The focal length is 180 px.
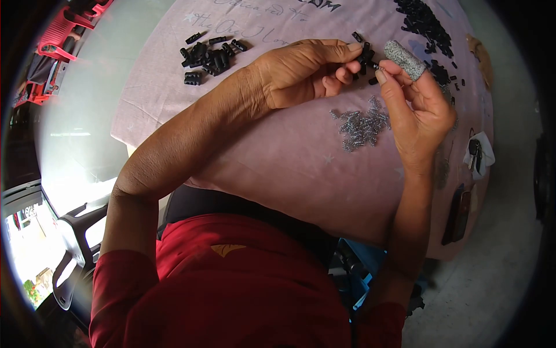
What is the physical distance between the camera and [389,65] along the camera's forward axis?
0.127 m

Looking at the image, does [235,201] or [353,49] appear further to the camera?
[235,201]

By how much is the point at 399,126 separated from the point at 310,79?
11.1 centimetres

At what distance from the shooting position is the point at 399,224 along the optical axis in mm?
202

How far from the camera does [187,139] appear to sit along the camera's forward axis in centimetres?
16.3

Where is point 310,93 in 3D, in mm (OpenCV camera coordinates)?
(39, -96, 185)

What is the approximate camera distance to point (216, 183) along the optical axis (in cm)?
22.8

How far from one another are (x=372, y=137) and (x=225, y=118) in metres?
0.195

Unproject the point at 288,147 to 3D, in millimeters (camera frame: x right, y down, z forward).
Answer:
(15, -38, 223)

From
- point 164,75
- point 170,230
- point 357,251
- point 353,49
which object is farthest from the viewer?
point 357,251

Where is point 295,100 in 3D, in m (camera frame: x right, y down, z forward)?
(0.021, -0.083, 0.178)

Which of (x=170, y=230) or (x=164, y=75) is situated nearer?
(x=164, y=75)

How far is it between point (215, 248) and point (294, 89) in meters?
0.212

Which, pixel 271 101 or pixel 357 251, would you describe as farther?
pixel 357 251

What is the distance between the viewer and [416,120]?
4.93 inches

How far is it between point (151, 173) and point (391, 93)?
263 millimetres

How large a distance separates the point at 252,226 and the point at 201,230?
9.0cm

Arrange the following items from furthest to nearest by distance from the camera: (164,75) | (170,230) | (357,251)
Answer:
1. (357,251)
2. (170,230)
3. (164,75)

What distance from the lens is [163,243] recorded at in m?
0.273

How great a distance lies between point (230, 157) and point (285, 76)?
0.121m

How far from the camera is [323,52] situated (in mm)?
136

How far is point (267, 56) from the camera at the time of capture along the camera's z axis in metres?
0.141

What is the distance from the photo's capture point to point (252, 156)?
0.222 meters
